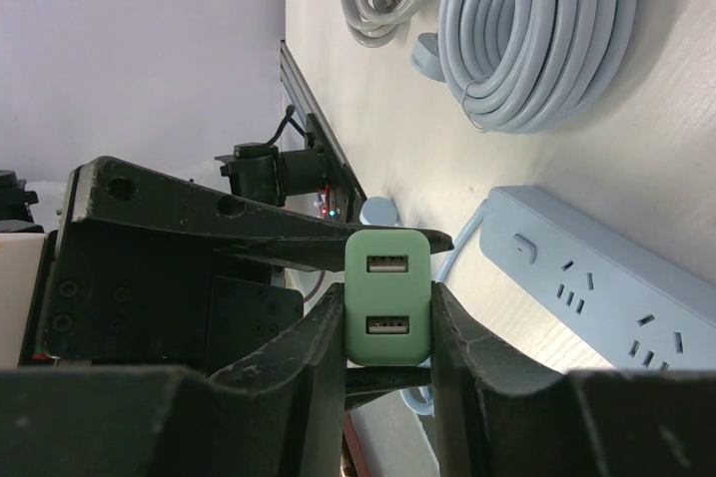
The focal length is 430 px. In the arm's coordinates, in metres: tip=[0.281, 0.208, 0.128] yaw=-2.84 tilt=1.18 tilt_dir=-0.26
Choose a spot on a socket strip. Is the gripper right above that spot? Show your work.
Socket strip: pixel (652, 316)
Where the gripper would land: (590, 243)
Offset right in the image ≈ 0.036 m
Offset up in the image ≈ -0.016 m
Image right, in the arm's axes = (cos(yaw), sin(yaw)) = (cos(-2.84), sin(-2.84)) = (-0.955, -0.297)
Image up, in the arm's axes = (-sin(yaw), cos(yaw)) = (0.297, -0.955)
Move = offset right × image right + offset up × image up = 0.036 × (-0.955, -0.297) + (-0.016) × (0.297, -0.955) = (-0.039, 0.005) m
New position = tip + move = (0.281, 0.208) + (-0.039, 0.005) = (0.242, 0.213) m
Length of the move = √((-0.039)² + 0.005²) = 0.039 m
Lined up (within 0.02 m)? 0.039 ≥ 0.02, so no
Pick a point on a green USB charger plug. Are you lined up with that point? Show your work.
Green USB charger plug: pixel (387, 253)
Where the gripper would land: (590, 243)
Offset right in the image ≈ 0.012 m (as if seen from straight overhead; perspective puts the point's pixel left of the landing spot)
Offset up in the image ≈ 0.019 m (as if seen from straight overhead; perspective puts the point's pixel below the landing spot)
Image right, in the arm's axes = (cos(yaw), sin(yaw)) = (cos(-2.84), sin(-2.84)) = (-0.955, -0.297)
Image up, in the arm's axes = (-sin(yaw), cos(yaw)) = (0.297, -0.955)
Move = offset right × image right + offset up × image up = 0.012 × (-0.955, -0.297) + 0.019 × (0.297, -0.955) = (-0.006, -0.022) m
New position = tip + move = (0.281, 0.208) + (-0.006, -0.022) = (0.275, 0.186) m
Length of the move = √((-0.006)² + (-0.022)²) = 0.023 m
Lined up (within 0.02 m)? 0.023 ≥ 0.02, so no
